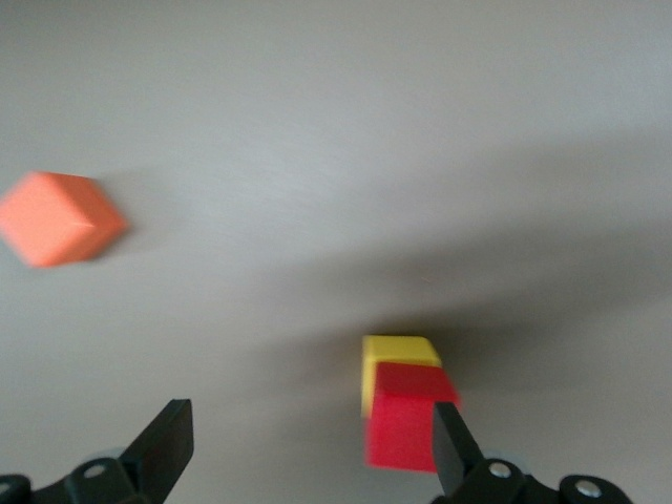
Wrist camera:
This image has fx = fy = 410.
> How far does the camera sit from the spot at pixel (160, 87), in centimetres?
The spot at pixel (160, 87) sits about 31 centimetres away.
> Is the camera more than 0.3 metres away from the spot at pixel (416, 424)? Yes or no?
no
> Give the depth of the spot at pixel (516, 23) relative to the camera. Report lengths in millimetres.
Somewhere near 299 millimetres.
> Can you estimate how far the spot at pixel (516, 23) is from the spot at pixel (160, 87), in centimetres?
roughly 27 centimetres
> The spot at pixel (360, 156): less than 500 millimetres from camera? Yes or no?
yes
